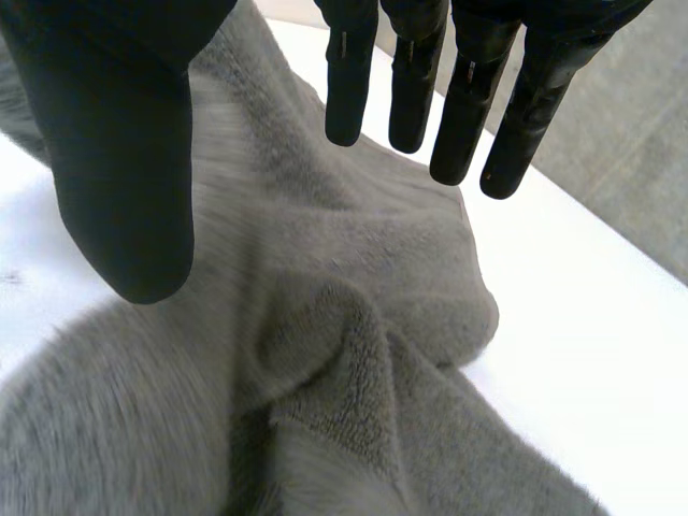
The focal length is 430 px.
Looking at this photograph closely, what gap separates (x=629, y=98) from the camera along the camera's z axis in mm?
555

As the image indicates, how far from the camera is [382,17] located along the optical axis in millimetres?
843

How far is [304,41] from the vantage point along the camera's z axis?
0.738 m

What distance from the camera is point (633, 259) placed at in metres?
0.546

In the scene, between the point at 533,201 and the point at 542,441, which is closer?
the point at 542,441

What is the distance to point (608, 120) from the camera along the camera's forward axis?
0.578 metres

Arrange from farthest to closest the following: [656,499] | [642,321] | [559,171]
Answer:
1. [559,171]
2. [642,321]
3. [656,499]

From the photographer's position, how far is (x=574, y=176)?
0.624 meters

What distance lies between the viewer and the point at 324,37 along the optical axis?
0.800 m

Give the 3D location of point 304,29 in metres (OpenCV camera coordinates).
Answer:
(-0.066, -0.418, 0.783)

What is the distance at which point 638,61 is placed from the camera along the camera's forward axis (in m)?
0.541

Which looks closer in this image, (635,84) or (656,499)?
(656,499)

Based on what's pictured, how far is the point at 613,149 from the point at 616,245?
0.442ft

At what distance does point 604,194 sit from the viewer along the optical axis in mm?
598

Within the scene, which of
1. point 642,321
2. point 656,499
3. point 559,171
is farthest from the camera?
point 559,171

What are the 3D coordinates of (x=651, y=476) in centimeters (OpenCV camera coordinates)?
(22.2, 15.8, 29.8)

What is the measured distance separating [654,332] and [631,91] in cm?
32.3

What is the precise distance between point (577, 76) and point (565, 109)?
45mm

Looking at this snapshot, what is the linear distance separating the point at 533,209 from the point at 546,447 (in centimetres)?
35.3

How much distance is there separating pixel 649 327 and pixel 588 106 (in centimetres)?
32.4

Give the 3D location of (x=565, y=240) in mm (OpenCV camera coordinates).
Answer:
(282, -18, 527)

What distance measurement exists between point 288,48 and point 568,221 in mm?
500
